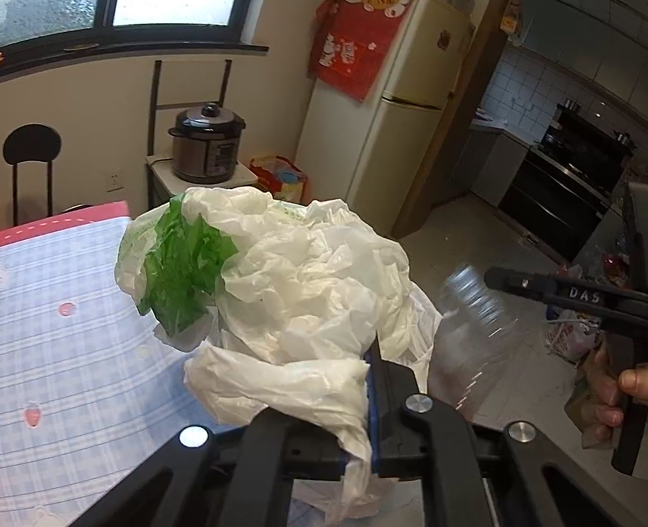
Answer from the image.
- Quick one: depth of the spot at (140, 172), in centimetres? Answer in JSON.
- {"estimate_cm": 133.7}
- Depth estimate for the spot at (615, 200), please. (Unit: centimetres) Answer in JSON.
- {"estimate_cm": 206.9}
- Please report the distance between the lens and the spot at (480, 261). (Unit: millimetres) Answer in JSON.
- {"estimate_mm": 2152}
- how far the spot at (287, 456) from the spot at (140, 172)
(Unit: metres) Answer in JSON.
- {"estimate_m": 1.596}
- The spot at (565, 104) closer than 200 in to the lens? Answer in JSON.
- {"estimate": true}
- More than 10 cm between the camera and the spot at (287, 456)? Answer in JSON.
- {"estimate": false}
